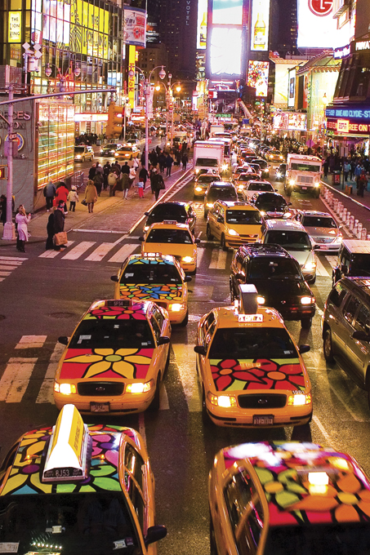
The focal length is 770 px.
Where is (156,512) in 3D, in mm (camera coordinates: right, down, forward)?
(-310, 2702, 9337)

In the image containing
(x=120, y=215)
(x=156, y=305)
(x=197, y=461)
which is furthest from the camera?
(x=120, y=215)

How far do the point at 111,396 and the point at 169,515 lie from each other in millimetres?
2533

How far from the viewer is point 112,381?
1142 centimetres

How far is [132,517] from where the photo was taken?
270 inches

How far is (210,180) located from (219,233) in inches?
552

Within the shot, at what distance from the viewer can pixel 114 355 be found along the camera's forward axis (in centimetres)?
1201

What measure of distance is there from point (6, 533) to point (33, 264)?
62.0 feet

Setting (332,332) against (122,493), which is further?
(332,332)

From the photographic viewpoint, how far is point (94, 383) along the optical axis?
1140cm

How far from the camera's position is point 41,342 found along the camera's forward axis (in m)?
16.6

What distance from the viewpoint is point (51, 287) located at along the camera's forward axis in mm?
21799

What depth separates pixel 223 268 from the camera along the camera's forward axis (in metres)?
25.2

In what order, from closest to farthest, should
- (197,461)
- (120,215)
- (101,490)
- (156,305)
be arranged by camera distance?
(101,490) < (197,461) < (156,305) < (120,215)

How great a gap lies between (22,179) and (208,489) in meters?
27.0

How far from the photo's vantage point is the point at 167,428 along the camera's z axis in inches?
467

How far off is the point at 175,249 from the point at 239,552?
1594 cm

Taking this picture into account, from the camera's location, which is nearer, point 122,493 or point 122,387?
point 122,493

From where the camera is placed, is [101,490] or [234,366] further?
[234,366]

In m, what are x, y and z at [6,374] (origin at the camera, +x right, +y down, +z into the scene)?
(-3.20, 1.71, 14.57)

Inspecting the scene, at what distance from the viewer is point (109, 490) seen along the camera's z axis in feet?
23.1

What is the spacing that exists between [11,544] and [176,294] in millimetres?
10711

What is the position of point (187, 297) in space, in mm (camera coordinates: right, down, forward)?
(82, 486, 20040)
